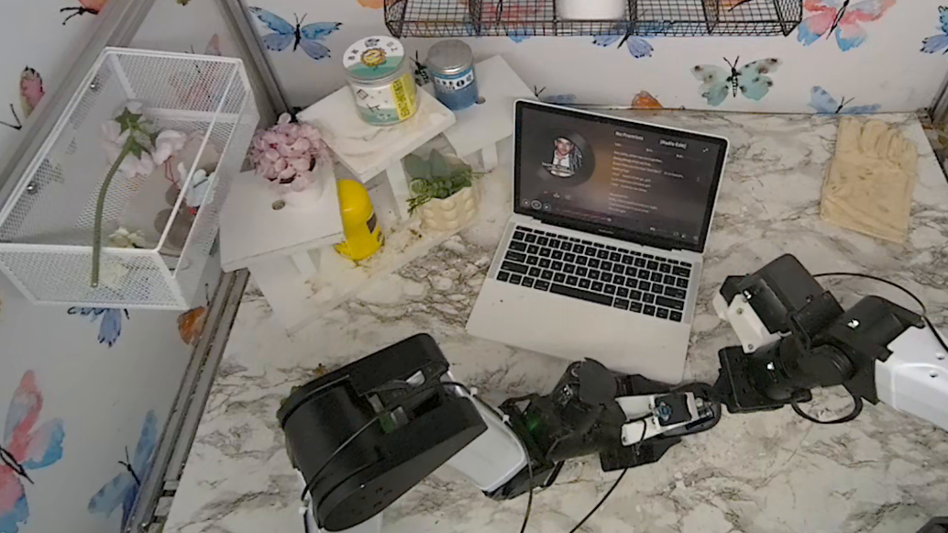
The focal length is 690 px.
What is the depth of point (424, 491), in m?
0.833
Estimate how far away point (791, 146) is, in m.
1.192
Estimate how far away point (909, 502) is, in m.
0.826
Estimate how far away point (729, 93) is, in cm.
124.1
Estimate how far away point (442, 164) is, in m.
1.032
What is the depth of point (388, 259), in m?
1.034
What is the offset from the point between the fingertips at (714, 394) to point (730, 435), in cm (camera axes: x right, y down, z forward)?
3.0, 6.9, 5.2
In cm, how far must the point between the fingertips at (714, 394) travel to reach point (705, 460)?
9.8
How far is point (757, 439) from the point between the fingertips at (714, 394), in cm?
11.0
